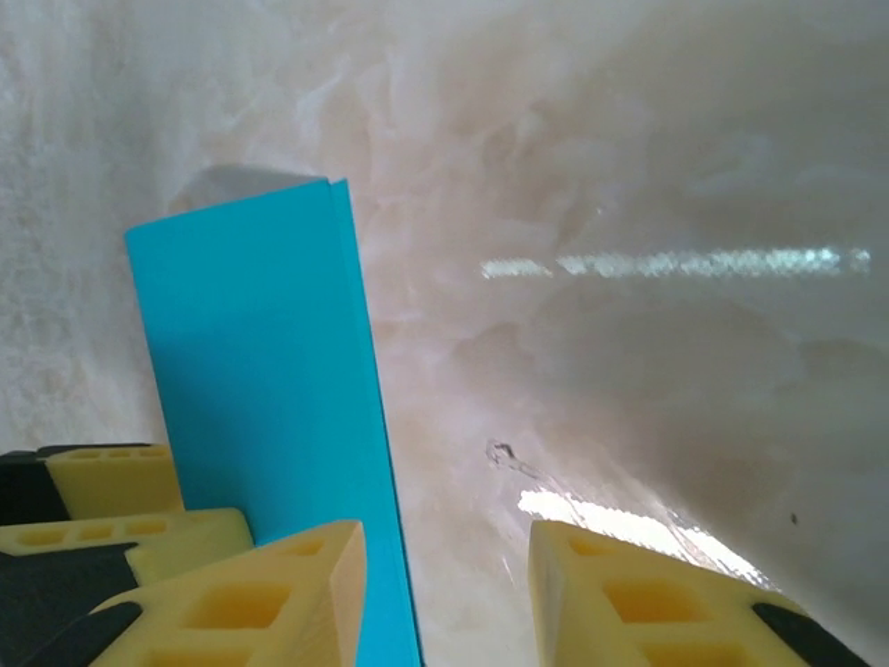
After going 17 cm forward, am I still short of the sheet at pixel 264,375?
No
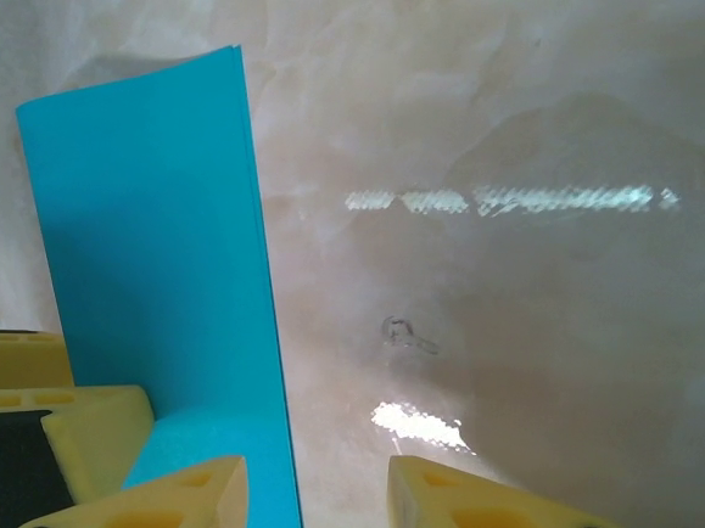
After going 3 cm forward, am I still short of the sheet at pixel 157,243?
Yes
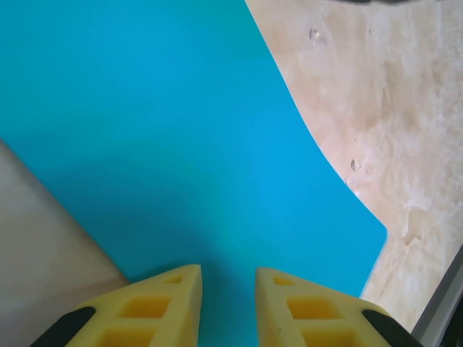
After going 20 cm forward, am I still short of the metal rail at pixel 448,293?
No
